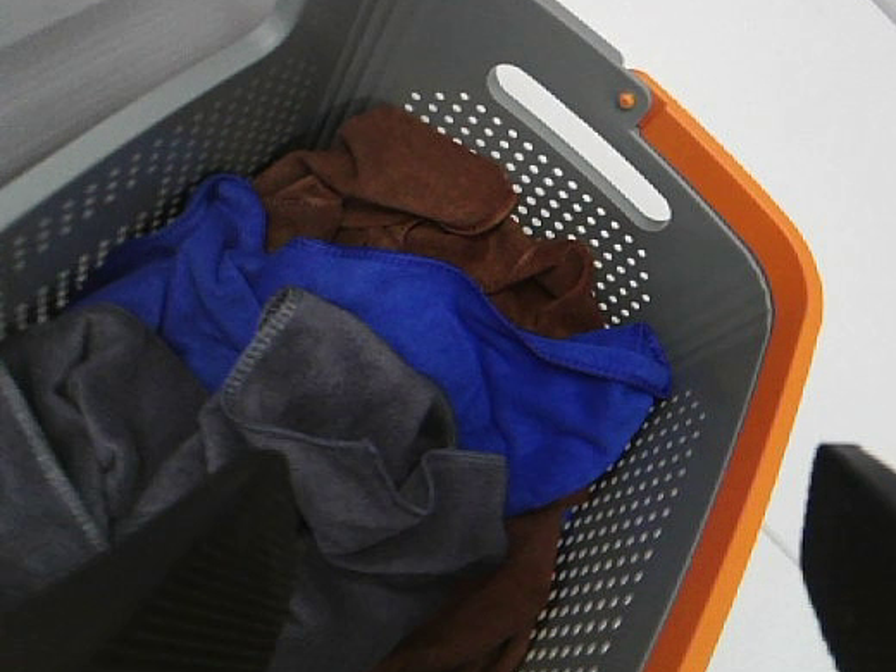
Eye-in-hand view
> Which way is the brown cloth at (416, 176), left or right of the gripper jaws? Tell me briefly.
left
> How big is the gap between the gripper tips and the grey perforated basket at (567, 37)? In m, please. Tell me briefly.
Something like 0.302 m.
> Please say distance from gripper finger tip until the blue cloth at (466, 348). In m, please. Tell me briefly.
Something like 0.326 m.
